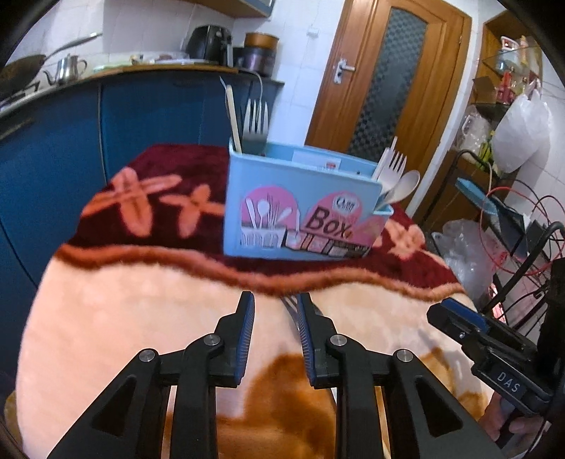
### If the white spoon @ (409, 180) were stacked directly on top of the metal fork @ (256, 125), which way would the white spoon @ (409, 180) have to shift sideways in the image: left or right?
Left

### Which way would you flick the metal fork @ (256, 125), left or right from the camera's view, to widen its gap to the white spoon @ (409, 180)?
Left

